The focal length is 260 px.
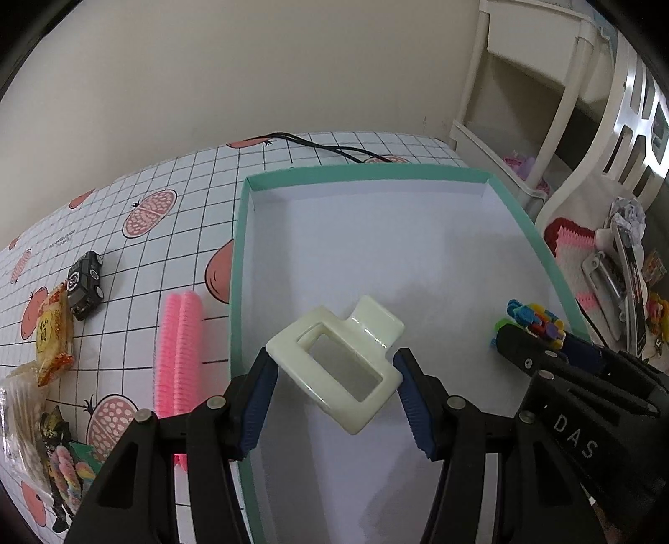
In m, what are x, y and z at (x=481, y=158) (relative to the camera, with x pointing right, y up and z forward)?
(0.256, 0.222, 0.354)

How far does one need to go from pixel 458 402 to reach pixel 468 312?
11.1 centimetres

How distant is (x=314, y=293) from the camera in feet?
0.572

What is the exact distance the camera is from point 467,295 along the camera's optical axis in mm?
179

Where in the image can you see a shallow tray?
(236, 268)

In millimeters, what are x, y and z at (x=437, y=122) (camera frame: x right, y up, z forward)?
(186, 295, 368)

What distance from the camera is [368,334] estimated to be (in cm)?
11.6

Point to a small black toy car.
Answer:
(86, 285)

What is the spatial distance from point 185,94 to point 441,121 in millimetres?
425

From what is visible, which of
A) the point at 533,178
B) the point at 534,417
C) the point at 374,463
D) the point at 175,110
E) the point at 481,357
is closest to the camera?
the point at 534,417

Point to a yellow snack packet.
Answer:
[52,335]

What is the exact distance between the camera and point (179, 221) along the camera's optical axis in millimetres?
198

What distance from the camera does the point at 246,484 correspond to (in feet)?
0.316

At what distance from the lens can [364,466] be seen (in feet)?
0.385

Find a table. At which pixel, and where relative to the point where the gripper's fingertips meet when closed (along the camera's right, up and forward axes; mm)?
(176,184), offset (-177, 149, 102)

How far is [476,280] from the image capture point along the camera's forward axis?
186mm

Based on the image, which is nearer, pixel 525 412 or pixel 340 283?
pixel 525 412

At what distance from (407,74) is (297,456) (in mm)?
474

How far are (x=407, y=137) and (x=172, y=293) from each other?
365mm

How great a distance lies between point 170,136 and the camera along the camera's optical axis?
0.926 feet

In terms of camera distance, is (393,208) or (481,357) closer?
(481,357)
